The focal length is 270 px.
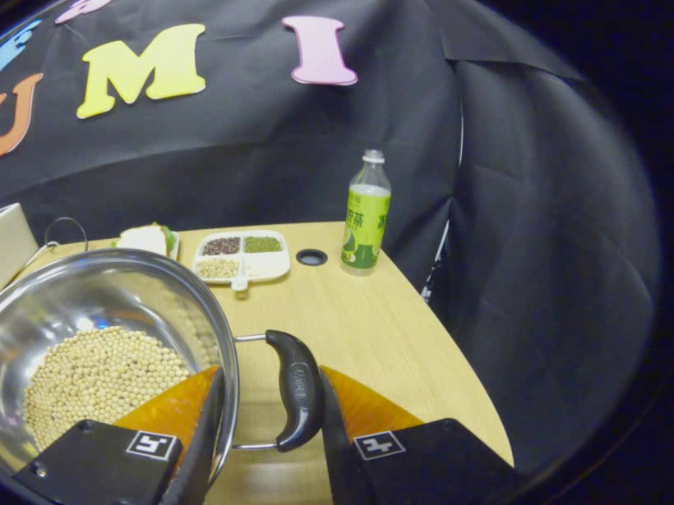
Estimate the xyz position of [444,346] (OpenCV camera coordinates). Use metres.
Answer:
(0.153, 0.135, 0.316)

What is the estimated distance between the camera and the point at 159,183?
0.529 metres

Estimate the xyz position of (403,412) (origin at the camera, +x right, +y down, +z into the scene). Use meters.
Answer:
(0.033, 0.072, 0.088)

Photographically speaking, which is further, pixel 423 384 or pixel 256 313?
pixel 256 313

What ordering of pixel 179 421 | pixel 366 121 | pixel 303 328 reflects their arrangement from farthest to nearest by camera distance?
pixel 366 121 > pixel 303 328 > pixel 179 421

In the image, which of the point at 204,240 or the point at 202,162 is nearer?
the point at 204,240

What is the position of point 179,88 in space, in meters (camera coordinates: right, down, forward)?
(-0.336, -0.473, 0.438)

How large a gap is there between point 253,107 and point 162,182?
12.43 inches

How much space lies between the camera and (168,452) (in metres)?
0.043

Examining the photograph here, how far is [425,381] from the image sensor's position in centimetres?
26.3

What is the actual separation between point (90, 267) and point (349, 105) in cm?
69.3

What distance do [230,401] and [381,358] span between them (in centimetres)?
22.6

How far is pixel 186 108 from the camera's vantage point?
1.543 ft

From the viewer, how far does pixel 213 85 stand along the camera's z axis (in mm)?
468

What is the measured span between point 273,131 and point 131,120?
14.48 inches

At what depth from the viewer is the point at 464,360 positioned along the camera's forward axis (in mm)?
296

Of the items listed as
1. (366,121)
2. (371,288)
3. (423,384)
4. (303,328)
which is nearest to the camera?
(423,384)

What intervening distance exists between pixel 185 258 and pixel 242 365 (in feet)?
0.891

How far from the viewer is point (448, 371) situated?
27.8cm

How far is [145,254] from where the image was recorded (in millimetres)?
175

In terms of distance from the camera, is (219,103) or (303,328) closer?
(303,328)

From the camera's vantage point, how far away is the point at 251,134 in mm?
562

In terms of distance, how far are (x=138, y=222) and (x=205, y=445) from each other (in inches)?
27.77
